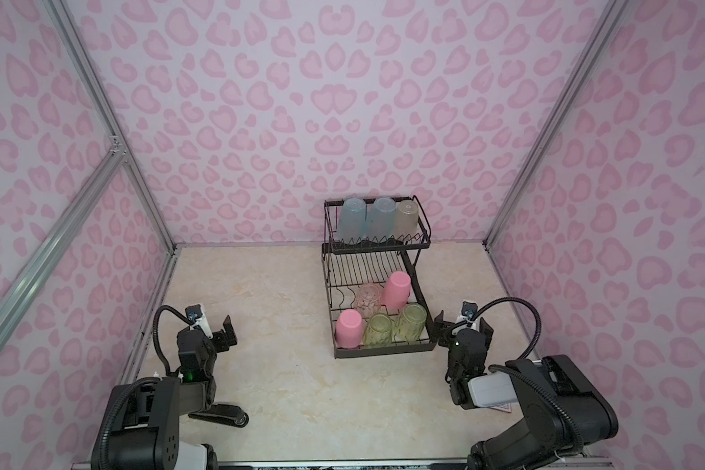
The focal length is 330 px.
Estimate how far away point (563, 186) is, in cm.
91.8
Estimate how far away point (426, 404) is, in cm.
86.8
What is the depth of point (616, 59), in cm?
74.8
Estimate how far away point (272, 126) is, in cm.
93.9
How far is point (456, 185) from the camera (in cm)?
108.9
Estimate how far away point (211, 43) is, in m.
0.790
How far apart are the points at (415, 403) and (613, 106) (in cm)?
83.4
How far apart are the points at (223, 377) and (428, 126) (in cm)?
90.7
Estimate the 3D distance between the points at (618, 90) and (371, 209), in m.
0.594
